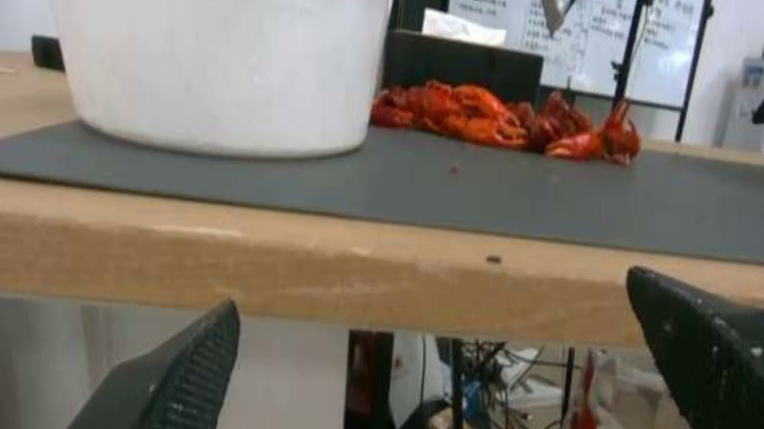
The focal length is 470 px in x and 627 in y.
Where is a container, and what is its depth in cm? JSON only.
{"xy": [224, 30], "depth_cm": 22.8}
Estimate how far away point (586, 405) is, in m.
1.068
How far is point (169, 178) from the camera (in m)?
0.210
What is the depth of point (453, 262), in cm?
17.5
